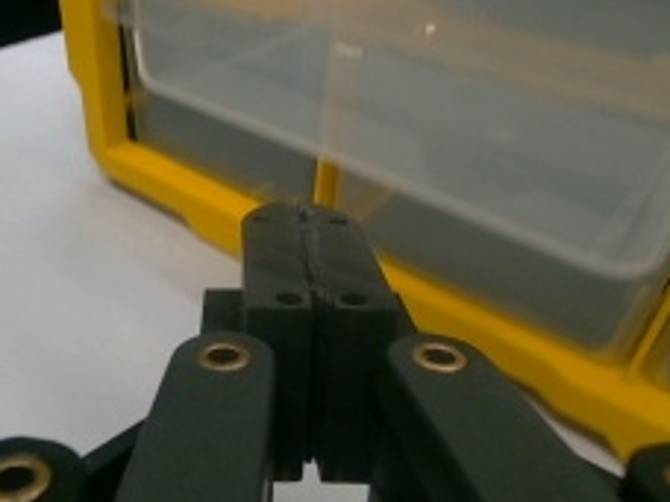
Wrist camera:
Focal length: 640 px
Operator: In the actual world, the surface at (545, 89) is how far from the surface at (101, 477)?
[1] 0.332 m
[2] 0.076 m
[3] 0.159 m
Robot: 3
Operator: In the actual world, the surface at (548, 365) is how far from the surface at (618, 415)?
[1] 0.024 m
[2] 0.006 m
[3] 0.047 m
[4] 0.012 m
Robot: 1
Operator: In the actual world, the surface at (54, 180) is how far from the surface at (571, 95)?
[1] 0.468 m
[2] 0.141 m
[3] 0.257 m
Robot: 3
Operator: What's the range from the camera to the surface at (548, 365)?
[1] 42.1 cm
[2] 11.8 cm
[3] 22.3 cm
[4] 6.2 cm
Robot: 3
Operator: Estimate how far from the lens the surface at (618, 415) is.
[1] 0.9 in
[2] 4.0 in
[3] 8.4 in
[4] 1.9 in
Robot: 3
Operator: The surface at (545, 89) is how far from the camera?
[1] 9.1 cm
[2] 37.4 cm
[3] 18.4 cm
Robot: 3
